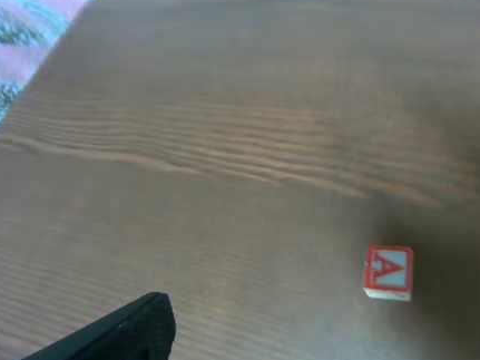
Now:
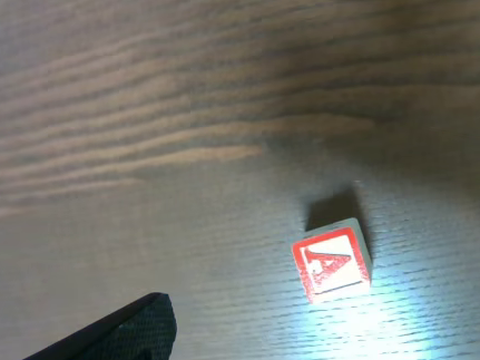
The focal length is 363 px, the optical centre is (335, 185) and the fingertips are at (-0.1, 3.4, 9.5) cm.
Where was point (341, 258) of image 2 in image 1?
[396, 266]
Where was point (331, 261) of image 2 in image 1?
[389, 265]
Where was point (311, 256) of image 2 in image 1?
[377, 257]
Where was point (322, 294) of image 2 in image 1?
[374, 286]
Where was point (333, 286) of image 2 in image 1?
[383, 283]
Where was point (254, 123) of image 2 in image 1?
[370, 179]
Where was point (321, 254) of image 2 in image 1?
[384, 259]
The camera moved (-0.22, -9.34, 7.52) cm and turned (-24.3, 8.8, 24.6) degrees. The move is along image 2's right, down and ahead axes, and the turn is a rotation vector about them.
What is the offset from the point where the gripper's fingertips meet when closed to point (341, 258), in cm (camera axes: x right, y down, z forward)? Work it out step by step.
In image 1: (396, 266)
Lens distortion: small
With the camera's turn undone = (396, 266) rotated by (24.3, -8.8, -24.6) degrees = (336, 93)
Parallax in y = 93 - 258 = -165 px
Pixels from centre = 93 - 185 = -92 px
Depth = (focal length * move down - pixels from centre * move ahead) / parallax = (363 * (-9.34) - (-92) * 7.52) / (-165) = (-3390.42 - (-691.84)) / (-165) = -2698.58 / (-165) = 16.4 cm
Right of the camera = (x - centre x) * depth / focal length = (341 - 335) * 16.4 / 363 = 0.3 cm
Down from the camera = (y - centre y) * depth / focal length = (258 - 185) * 16.4 / 363 = 3.3 cm
Offset = (right, down, depth) - fingertips = (0.3, 3.3, 16.4) - (-0.1, 3.4, 9.5) = (0.4, -0.1, 6.9) cm
If I closed now, would that point be between the fingertips? no
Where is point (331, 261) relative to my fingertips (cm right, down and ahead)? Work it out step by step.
In image 1: (389, 265)
Lens distortion: small
With the camera's turn undone = (389, 265) rotated by (24.3, -8.8, -24.6) degrees = (329, 95)
Parallax in y = 95 - 261 = -166 px
Pixels from centre = 95 - 185 = -90 px
Depth = (focal length * move down - pixels from centre * move ahead) / parallax = (363 * (-9.34) - (-90) * 7.52) / (-166) = (-3390.42 - (-676.8)) / (-166) = -2713.62 / (-166) = 16.3 cm
Right of the camera = (x - centre x) * depth / focal length = (331 - 335) * 16.3 / 363 = -0.2 cm
Down from the camera = (y - centre y) * depth / focal length = (261 - 185) * 16.3 / 363 = 3.4 cm
Offset = (right, down, depth) - fingertips = (-0.2, 3.4, 16.3) - (-0.1, 3.4, 9.5) = (-0.1, 0.0, 6.8) cm
If I closed now, would that point be between the fingertips? no
